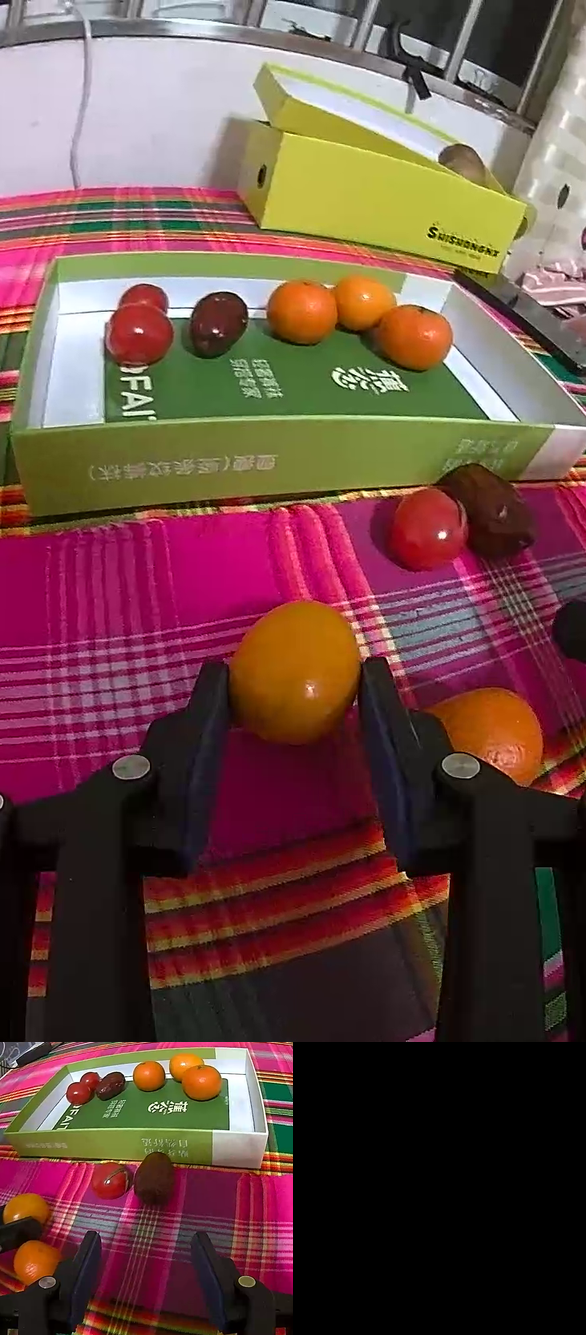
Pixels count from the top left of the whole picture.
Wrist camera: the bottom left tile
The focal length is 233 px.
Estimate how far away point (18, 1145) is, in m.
0.218
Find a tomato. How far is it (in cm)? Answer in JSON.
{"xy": [110, 1180], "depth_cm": 16.3}
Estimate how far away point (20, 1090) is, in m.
0.371
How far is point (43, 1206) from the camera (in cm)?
16.7
